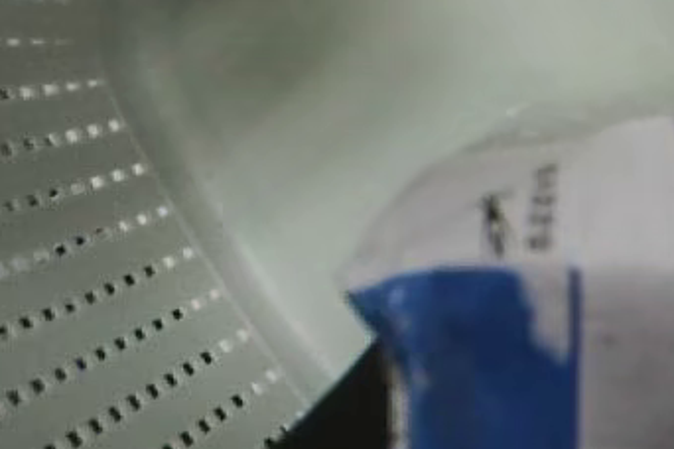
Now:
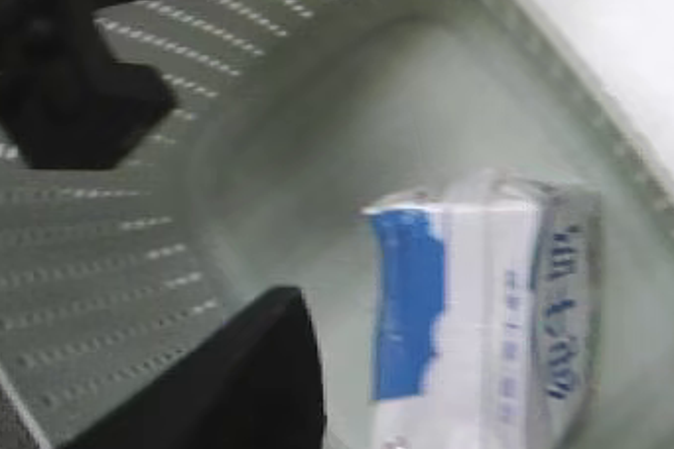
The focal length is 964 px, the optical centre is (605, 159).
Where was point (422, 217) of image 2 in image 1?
moved
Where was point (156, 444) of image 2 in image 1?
on the gripper
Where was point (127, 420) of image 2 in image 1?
on the gripper
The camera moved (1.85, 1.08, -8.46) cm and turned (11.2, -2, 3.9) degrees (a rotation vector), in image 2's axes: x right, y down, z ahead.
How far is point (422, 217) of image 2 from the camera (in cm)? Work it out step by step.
Same point in image 1: it moved, so can't triangulate
Depth ≈ 25.4 cm
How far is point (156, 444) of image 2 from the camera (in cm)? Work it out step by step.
Same point in image 1: it moves with the camera, so can't triangulate
Depth ≈ 8.3 cm
